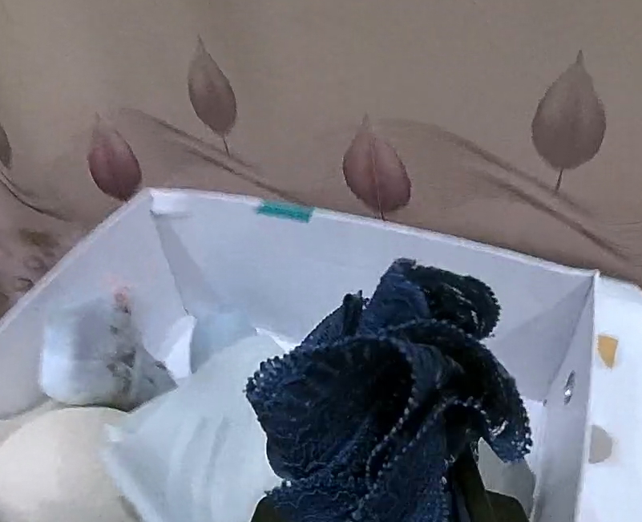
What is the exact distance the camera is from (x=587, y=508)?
23.4 cm

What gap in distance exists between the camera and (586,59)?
0.276 m

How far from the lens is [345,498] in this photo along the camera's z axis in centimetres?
7.8

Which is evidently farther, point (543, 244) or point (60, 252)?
point (60, 252)

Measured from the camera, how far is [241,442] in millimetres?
190

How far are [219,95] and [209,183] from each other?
0.108 metres

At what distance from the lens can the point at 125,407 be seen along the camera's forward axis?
26.2 cm

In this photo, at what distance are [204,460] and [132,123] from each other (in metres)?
0.402

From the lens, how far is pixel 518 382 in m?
0.299

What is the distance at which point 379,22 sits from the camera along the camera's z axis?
32.6cm

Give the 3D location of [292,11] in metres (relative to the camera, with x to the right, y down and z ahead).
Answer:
(-0.026, -0.191, 0.343)

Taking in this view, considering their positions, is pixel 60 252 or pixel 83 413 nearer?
pixel 83 413

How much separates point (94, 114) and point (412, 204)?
0.343 metres

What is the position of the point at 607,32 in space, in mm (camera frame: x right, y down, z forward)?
(176, -156, 256)

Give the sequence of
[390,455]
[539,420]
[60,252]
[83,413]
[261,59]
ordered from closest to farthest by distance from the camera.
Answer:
[390,455], [83,413], [539,420], [261,59], [60,252]

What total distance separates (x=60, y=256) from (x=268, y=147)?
33.3 cm

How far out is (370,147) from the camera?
0.401 metres

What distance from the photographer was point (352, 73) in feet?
1.189

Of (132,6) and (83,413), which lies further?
(132,6)

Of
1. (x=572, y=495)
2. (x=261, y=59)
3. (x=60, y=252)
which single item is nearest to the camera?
(x=572, y=495)

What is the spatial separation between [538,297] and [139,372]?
23.8cm

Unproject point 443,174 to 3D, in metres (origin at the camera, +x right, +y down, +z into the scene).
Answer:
(0.098, -0.072, 0.392)

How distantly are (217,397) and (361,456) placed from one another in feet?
0.433
